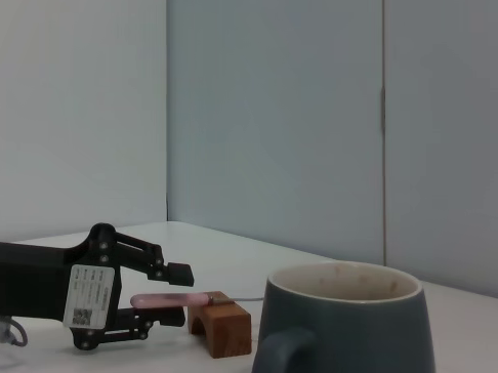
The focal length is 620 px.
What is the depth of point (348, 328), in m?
0.258
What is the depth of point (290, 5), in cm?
79.0
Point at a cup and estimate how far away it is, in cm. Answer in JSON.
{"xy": [335, 317], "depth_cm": 25.9}
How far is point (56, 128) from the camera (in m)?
0.896
